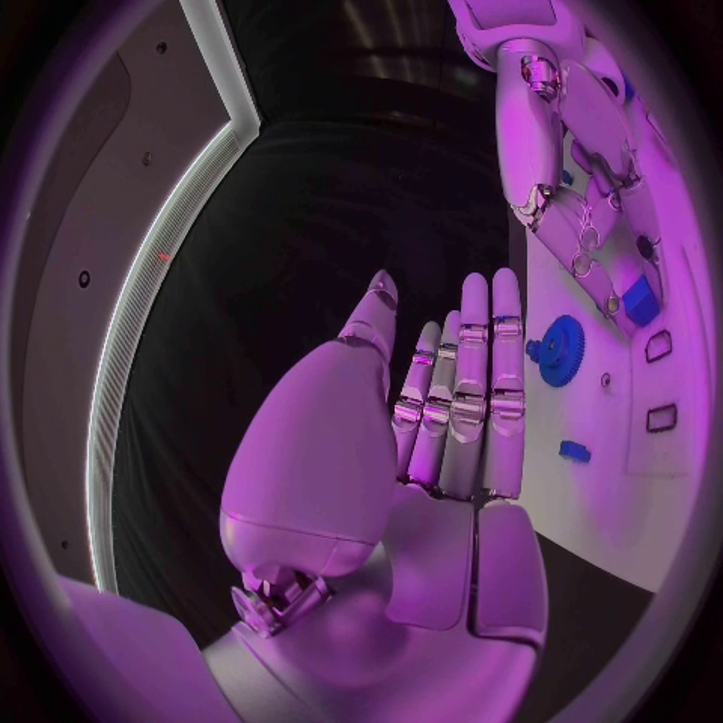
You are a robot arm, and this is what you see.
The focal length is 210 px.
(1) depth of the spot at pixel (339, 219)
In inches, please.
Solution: 29.5
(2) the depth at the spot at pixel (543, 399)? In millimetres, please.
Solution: 180
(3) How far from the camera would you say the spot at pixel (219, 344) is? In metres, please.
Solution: 0.687
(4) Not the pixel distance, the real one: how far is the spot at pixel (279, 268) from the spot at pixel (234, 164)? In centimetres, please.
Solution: 108.8
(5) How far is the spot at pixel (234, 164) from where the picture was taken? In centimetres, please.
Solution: 102.6
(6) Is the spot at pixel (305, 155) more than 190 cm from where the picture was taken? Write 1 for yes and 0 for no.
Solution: 0
